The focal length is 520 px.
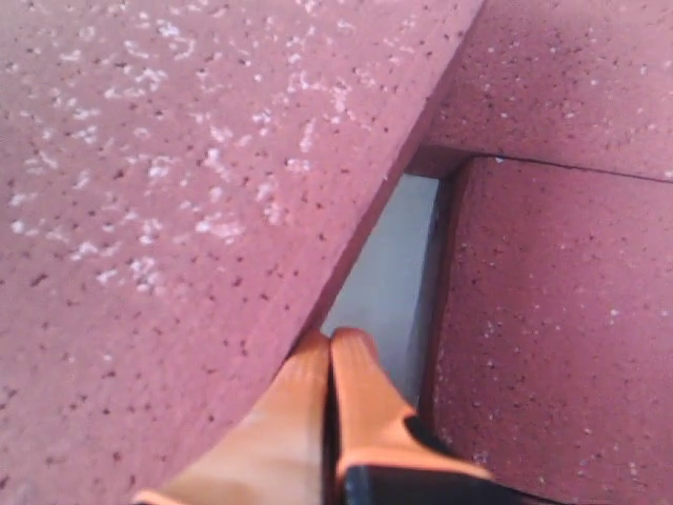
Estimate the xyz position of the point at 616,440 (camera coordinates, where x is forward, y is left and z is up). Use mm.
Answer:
(180, -97, -72)

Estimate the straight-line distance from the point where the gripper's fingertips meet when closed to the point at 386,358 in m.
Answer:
0.12

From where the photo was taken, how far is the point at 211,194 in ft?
0.41

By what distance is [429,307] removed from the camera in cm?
23.8

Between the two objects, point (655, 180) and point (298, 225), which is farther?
point (655, 180)

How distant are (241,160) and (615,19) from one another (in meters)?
0.16

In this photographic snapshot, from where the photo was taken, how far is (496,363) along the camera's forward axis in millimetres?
188

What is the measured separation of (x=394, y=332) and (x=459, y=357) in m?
0.05

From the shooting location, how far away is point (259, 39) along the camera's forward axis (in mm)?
137

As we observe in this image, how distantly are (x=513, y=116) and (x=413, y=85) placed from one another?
0.277 feet

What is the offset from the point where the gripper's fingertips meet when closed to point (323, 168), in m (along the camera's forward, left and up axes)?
(0.004, 0.002, 0.047)

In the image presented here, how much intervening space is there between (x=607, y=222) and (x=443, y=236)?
0.07 metres

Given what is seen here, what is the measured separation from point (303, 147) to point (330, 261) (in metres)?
0.03

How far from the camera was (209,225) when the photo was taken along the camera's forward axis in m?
0.12

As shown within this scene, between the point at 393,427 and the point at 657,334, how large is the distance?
14.8cm

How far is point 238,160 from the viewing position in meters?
0.13

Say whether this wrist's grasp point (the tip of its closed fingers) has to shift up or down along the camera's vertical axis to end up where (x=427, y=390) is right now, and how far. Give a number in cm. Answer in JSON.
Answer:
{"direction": "down", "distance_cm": 2.8}

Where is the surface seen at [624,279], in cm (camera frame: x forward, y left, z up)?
(18.7, -10.3, -1.7)

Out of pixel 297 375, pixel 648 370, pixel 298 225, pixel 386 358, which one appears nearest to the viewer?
pixel 297 375

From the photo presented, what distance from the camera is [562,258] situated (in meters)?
0.19

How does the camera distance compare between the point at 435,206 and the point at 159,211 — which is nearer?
the point at 159,211

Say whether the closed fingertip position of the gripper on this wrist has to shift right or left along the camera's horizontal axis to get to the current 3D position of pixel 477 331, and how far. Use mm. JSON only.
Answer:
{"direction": "right", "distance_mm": 53}

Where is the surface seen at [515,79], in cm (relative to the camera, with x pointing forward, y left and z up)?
(20.2, -7.0, 5.8)

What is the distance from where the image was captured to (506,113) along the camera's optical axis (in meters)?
0.20

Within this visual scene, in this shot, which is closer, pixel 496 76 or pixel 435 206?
pixel 496 76

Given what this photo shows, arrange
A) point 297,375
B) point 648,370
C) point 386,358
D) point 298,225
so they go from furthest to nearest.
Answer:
point 386,358, point 648,370, point 298,225, point 297,375

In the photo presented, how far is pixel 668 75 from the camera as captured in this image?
7.68 inches
